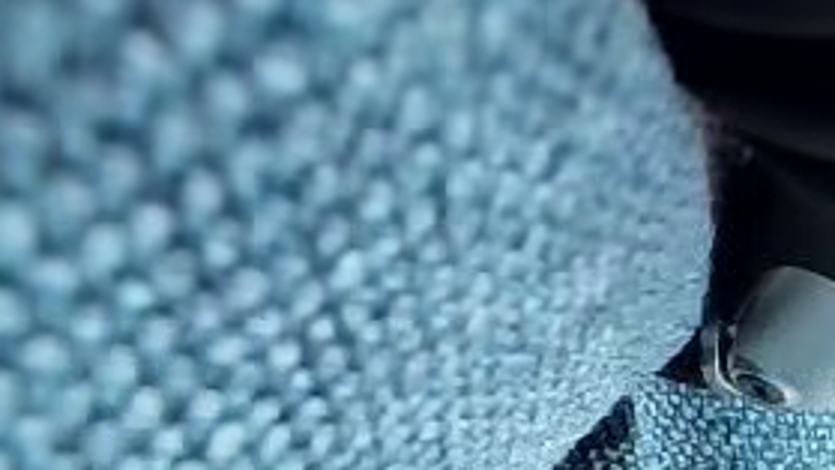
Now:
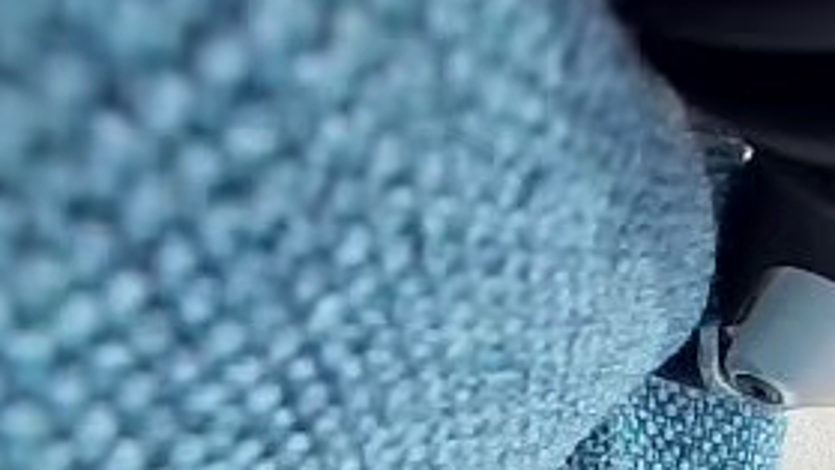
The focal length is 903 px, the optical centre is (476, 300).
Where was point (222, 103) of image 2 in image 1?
moved
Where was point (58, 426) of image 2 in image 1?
moved
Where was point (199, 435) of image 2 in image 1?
moved
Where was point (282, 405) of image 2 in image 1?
moved
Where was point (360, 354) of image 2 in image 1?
moved
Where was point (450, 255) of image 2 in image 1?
moved
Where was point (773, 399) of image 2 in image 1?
on the gripper
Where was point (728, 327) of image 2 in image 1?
on the gripper
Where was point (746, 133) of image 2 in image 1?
on the gripper
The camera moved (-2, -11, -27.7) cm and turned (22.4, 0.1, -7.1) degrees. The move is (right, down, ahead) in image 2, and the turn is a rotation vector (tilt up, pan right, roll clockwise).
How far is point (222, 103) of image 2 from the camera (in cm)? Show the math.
Match in image 1: it moved, so can't triangulate
Depth ~ 4.8 cm
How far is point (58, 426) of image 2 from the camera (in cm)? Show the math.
Match in image 1: it moved, so can't triangulate
Depth ~ 5.0 cm
